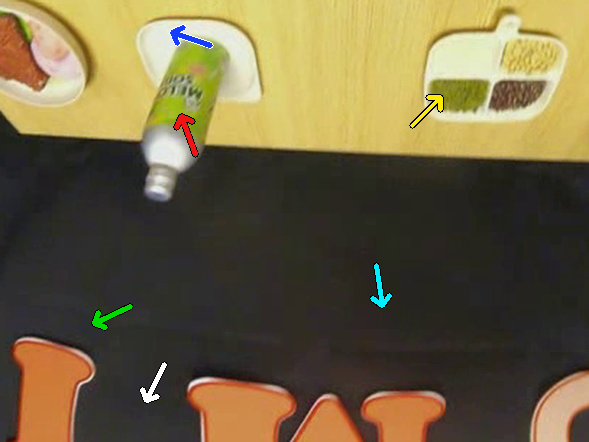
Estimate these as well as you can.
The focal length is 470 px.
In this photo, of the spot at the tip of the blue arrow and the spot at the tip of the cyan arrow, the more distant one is the spot at the tip of the cyan arrow.
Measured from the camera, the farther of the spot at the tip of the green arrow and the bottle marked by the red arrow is the spot at the tip of the green arrow.
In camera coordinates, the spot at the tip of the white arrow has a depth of 63.0 centimetres.
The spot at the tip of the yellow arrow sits 53.5 centimetres from the camera.
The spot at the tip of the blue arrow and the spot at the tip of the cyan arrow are 51.1 centimetres apart.
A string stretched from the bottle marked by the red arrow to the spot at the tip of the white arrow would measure 47.5 centimetres.
